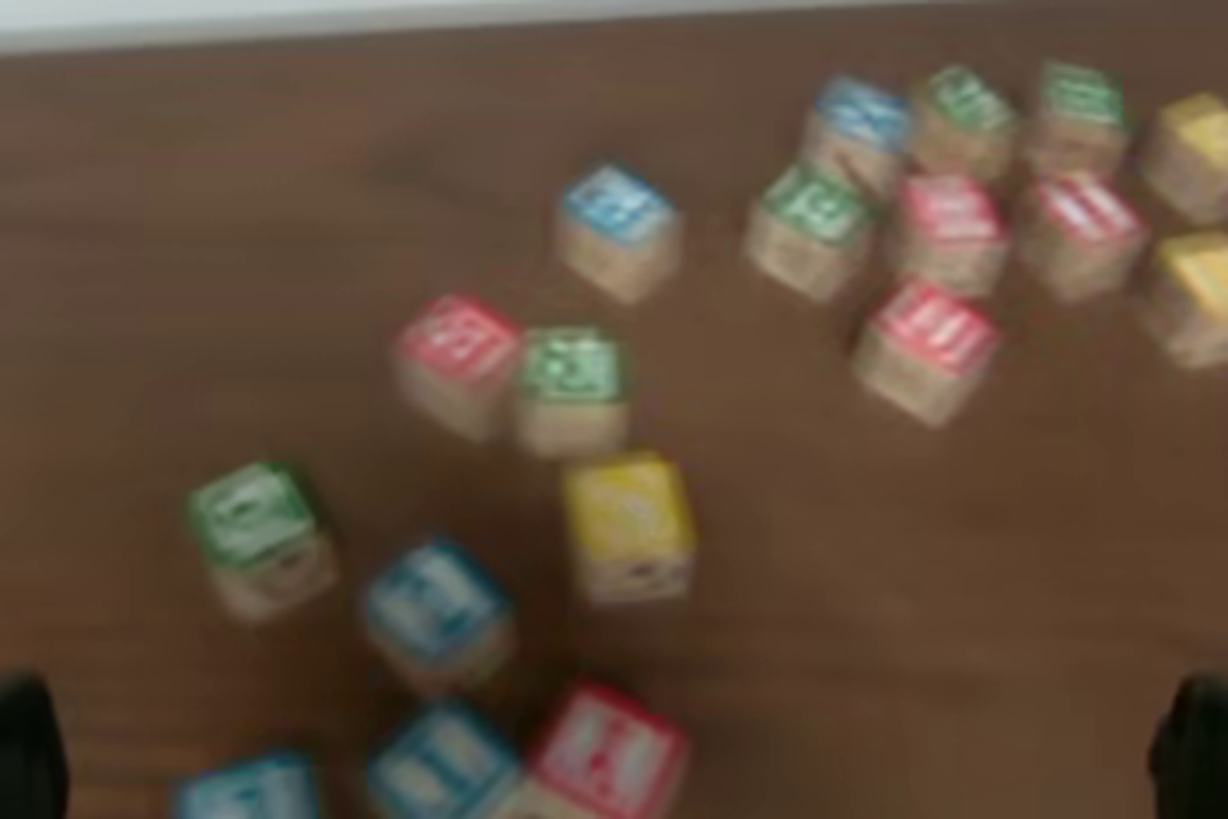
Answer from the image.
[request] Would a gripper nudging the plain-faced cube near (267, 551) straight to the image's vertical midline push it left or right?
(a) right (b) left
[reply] (a)
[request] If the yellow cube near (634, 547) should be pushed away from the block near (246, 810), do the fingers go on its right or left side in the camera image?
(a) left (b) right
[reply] (a)
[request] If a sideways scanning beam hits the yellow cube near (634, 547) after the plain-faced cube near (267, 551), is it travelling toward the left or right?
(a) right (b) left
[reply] (a)
